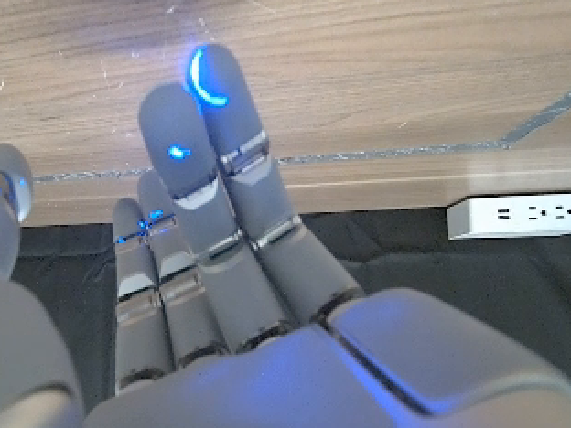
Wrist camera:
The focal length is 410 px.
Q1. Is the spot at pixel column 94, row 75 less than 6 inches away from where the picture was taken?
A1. no

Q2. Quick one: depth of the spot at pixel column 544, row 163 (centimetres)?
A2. 47.6 centimetres from the camera.

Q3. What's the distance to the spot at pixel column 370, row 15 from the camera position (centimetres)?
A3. About 21.1 centimetres.

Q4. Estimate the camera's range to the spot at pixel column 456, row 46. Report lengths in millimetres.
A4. Maybe 246 millimetres.

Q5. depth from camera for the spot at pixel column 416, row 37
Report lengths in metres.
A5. I'd say 0.233 metres.

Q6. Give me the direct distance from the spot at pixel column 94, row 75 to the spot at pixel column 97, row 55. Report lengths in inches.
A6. That's roughly 0.8 inches.

